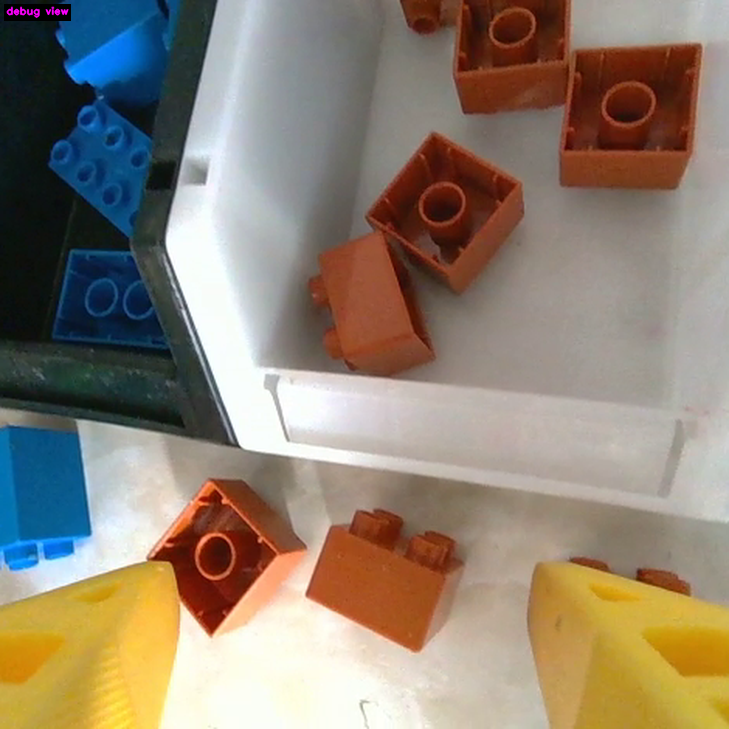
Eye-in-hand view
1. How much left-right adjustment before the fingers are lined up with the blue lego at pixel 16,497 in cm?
10.5 cm left
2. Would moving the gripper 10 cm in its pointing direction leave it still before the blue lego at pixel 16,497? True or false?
False
